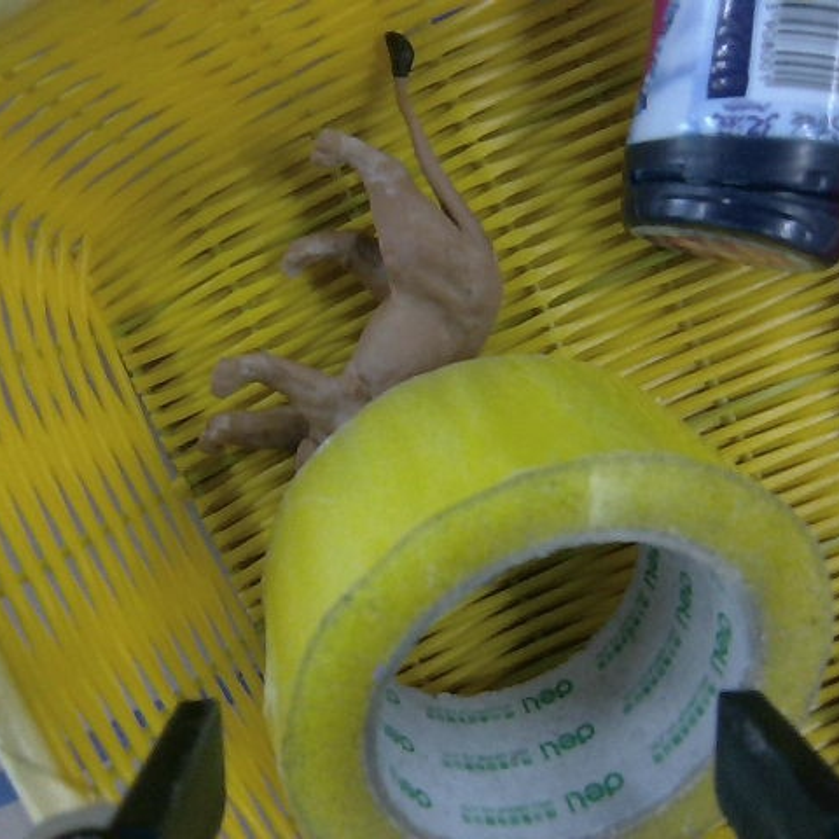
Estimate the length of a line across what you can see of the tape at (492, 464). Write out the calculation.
Real size ≈ 11.1 cm
Edge pixels: (266, 597), (829, 597)
Size in pixels = 829 − 266 = 563 px
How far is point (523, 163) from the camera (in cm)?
20.5
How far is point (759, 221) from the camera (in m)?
0.163
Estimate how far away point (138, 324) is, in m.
0.214
